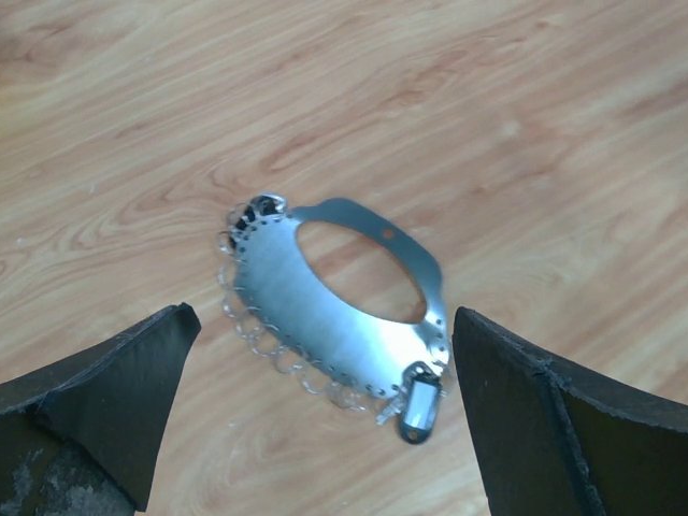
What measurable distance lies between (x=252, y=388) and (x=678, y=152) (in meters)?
0.397

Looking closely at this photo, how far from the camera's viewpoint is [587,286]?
359mm

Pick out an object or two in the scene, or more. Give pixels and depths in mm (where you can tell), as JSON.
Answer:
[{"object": "keyring", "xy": [310, 312]}, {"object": "tiny silvery key", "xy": [387, 409], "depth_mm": 320}, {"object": "white window", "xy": [420, 406]}]

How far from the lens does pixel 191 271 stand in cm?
33.8

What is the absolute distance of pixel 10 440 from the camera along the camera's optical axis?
0.204 ft

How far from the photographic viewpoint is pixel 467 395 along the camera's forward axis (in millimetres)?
136

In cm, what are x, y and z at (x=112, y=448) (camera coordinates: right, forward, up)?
(-4.8, 9.4, -4.0)

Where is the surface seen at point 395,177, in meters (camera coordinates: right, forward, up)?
(0.040, 0.373, 0.064)

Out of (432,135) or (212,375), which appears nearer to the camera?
(212,375)

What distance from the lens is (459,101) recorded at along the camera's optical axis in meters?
0.399

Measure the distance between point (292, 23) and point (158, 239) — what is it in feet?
0.741

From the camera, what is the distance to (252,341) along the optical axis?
0.327 metres

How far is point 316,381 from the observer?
1.058 ft

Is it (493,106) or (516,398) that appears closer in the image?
(516,398)

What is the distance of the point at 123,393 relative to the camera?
0.099m

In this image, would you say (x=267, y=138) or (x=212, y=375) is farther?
(x=267, y=138)

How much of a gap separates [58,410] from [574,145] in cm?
41.7

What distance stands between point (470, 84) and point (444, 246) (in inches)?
5.95
